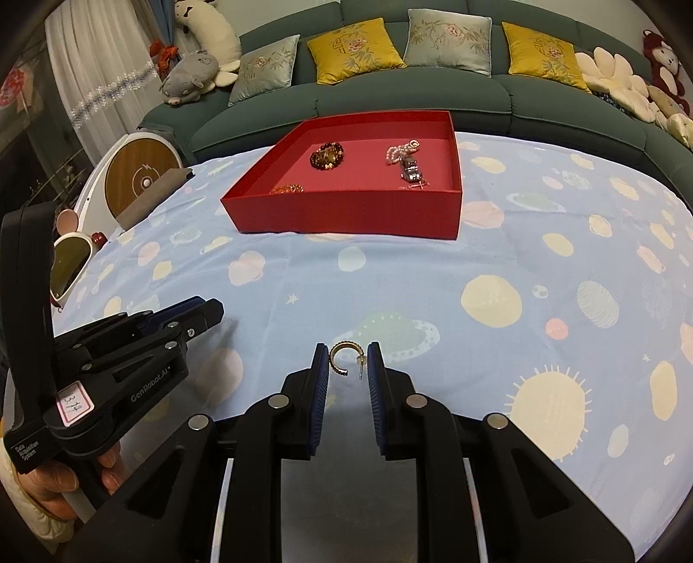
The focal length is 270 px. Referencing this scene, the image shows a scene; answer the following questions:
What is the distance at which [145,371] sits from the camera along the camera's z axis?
0.281ft

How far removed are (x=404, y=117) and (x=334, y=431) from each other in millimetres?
410

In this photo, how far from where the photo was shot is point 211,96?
109.6 cm

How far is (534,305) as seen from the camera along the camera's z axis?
6.42 inches

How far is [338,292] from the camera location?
211 millimetres

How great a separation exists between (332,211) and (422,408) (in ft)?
0.63

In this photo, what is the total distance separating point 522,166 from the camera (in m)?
0.28

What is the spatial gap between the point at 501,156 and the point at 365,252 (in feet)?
0.85

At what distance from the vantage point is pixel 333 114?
842 millimetres

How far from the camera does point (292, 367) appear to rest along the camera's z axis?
0.581 feet

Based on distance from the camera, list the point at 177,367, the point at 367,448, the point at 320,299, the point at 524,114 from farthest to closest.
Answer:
the point at 524,114, the point at 320,299, the point at 367,448, the point at 177,367

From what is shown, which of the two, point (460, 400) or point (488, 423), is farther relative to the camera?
point (460, 400)

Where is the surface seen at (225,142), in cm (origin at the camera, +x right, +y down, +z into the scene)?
(-54.7, -62.5, 99.8)

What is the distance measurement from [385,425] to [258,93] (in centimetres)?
153.6

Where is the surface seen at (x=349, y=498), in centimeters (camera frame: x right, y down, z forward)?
(0.1, 12.4, 11.5)

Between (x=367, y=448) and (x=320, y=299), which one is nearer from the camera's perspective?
(x=367, y=448)

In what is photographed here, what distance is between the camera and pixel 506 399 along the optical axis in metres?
0.13

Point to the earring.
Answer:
[344,358]
